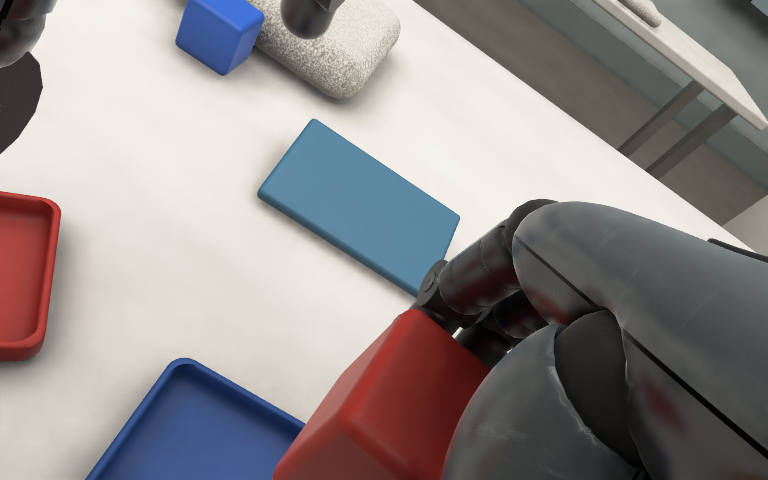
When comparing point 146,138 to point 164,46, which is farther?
point 164,46

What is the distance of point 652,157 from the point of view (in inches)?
156.41

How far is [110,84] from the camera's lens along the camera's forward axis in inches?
15.23

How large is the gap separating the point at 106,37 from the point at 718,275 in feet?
1.513

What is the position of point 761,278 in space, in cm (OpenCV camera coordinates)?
(5.0, 0.5, 7.1)

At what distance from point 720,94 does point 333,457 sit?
106.57 inches

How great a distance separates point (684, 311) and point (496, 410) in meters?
0.033

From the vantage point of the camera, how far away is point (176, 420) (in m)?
0.263

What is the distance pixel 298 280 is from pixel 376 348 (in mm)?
220

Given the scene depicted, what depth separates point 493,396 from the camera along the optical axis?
8.9cm

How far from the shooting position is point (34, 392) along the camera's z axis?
24.3 centimetres

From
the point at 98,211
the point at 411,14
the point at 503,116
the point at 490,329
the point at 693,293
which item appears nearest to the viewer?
the point at 693,293

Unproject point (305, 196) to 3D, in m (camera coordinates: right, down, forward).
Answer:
(-0.058, -0.032, 0.395)

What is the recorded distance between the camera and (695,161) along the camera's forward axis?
454.6 centimetres

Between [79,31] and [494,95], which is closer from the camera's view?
[79,31]

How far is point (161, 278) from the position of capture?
1.023 ft

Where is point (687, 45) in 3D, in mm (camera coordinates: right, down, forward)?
(1435, -920, 2523)

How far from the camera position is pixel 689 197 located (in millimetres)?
3832

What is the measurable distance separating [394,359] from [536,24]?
5.071 metres

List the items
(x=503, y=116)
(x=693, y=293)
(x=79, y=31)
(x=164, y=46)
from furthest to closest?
(x=503, y=116) > (x=164, y=46) > (x=79, y=31) > (x=693, y=293)

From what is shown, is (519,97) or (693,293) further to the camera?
(519,97)

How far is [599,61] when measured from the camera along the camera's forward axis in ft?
16.200

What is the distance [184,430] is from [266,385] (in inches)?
2.09
